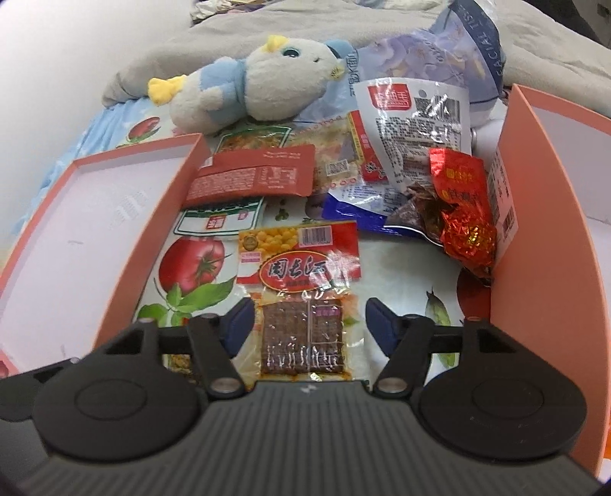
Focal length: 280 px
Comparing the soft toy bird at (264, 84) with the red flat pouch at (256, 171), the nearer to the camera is the red flat pouch.
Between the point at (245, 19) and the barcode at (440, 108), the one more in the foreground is the barcode at (440, 108).
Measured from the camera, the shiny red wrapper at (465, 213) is 17cm away.
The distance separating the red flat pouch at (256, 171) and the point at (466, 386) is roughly 24cm.
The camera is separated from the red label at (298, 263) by 21cm.
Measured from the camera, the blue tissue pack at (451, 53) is 20cm away.
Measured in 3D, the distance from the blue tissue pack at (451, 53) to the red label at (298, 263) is 24cm.
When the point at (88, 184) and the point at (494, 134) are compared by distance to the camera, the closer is the point at (494, 134).
